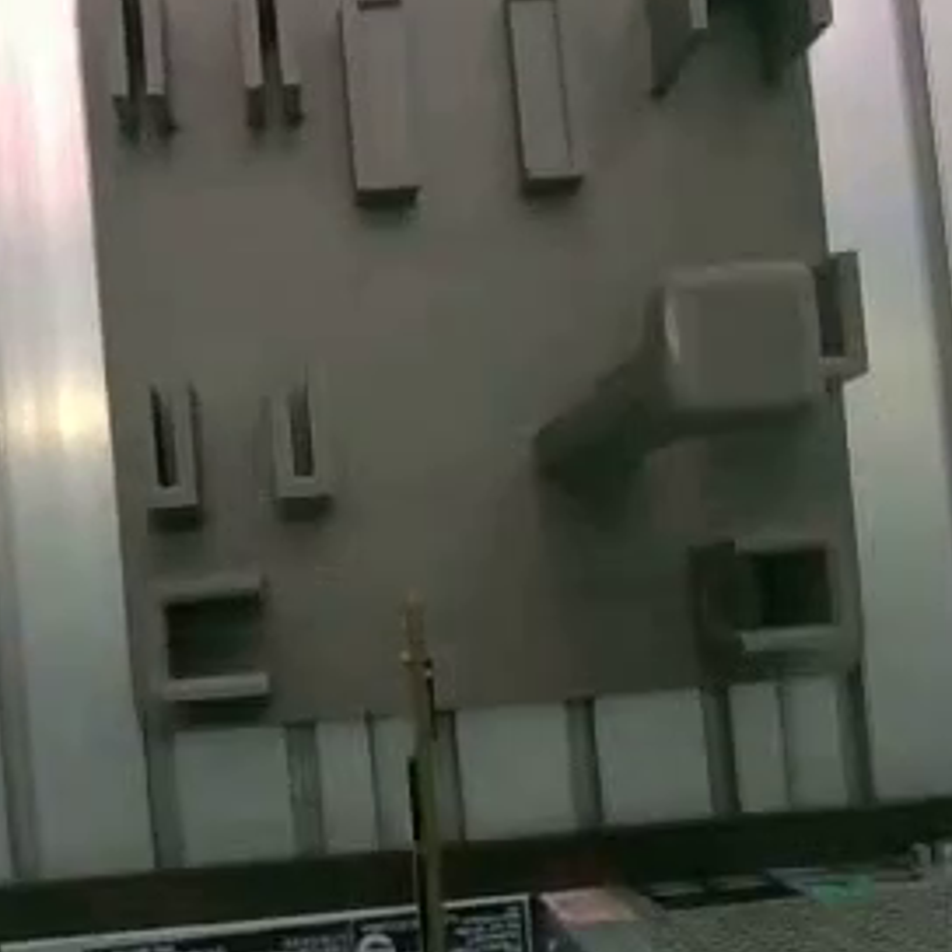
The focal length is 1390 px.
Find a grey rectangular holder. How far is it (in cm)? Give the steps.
Position in the image: (484, 309)
Endpoints: (108, 354), (860, 282)
Apparent span = √((860 - 108)² + (354 - 282)²) = 755 px
Physical span ≈ 20.3 cm
Depth = focal length · physical span / apparent span = 1390 · 20.3 / 755 = 37.4 cm
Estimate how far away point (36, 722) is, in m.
0.387
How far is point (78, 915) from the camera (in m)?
0.370
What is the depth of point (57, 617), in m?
0.389
